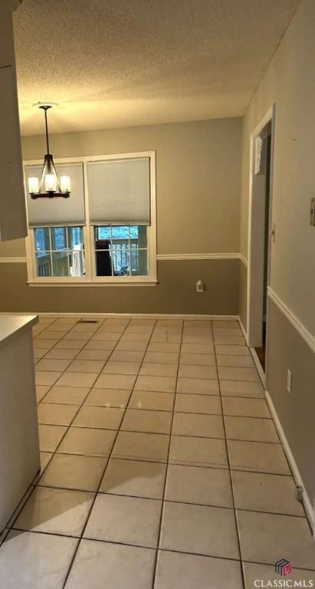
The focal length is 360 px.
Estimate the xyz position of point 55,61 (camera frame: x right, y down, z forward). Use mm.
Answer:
(-713, -1627, 2527)

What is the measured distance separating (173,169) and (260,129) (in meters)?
1.65

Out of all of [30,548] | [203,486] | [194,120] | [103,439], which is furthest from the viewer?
[194,120]

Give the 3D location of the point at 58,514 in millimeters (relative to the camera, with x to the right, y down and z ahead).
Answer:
(-458, 1017, 1673)

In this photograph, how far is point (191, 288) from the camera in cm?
473

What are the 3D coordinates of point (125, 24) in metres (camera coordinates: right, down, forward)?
(-0.18, -1.55, 2.08)

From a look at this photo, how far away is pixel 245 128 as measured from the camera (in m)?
3.99

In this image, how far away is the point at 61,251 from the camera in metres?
4.99

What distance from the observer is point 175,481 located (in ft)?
6.14

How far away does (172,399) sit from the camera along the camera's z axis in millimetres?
2729

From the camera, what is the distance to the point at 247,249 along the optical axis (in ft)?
12.4

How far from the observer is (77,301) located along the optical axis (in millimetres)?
4977

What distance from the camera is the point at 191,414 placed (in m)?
2.51

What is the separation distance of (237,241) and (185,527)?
351 cm

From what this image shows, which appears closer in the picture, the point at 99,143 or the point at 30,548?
the point at 30,548

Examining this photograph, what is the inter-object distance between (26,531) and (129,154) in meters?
4.05

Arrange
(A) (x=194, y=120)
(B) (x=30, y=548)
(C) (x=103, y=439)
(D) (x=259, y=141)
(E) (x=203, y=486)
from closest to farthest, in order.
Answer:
1. (B) (x=30, y=548)
2. (E) (x=203, y=486)
3. (C) (x=103, y=439)
4. (D) (x=259, y=141)
5. (A) (x=194, y=120)

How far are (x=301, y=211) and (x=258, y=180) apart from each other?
5.84 ft

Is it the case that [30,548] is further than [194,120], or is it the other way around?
[194,120]

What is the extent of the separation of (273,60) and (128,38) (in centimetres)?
101

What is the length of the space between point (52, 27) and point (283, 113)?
145cm

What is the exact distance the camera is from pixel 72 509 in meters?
1.70

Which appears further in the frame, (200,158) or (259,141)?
(200,158)
